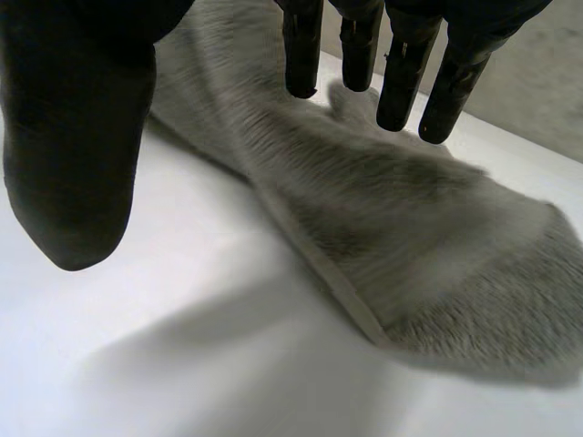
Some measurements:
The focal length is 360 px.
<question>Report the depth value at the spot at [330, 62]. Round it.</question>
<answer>77 centimetres.</answer>
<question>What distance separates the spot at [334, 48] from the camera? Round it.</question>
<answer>84 centimetres.</answer>
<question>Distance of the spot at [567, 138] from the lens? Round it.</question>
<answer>59 centimetres.</answer>
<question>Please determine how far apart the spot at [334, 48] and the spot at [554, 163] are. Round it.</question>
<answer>52 centimetres.</answer>
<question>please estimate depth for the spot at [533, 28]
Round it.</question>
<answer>58 centimetres.</answer>
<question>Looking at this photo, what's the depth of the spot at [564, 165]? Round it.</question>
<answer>55 centimetres.</answer>
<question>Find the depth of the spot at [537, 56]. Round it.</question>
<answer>59 centimetres.</answer>
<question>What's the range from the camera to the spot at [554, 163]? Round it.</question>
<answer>55 centimetres.</answer>
